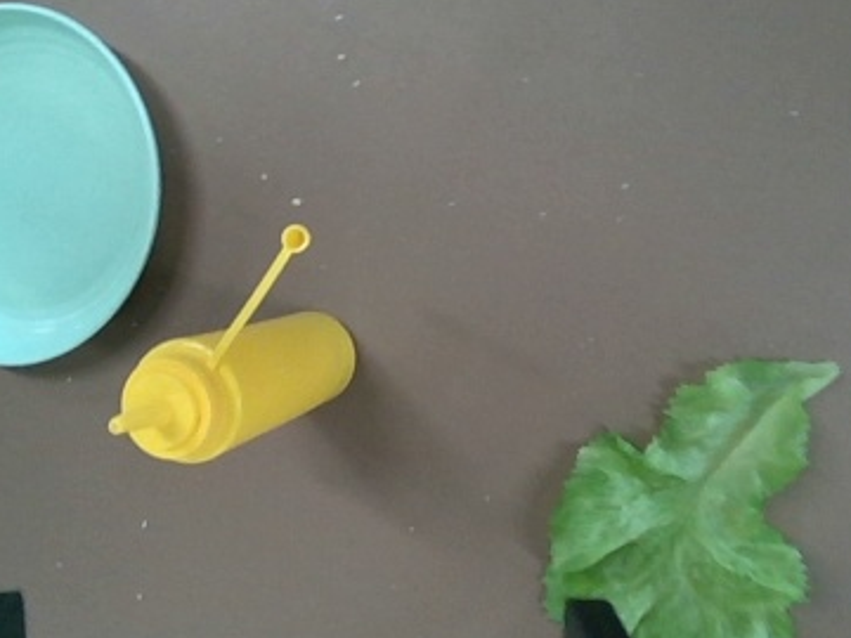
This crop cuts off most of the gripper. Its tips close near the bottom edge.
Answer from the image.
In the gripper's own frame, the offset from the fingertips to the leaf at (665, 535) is 0.151 metres to the right, 0.083 metres down and 0.243 metres forward.
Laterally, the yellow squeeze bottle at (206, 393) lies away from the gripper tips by 0.044 metres to the left.
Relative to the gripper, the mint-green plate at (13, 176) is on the left.
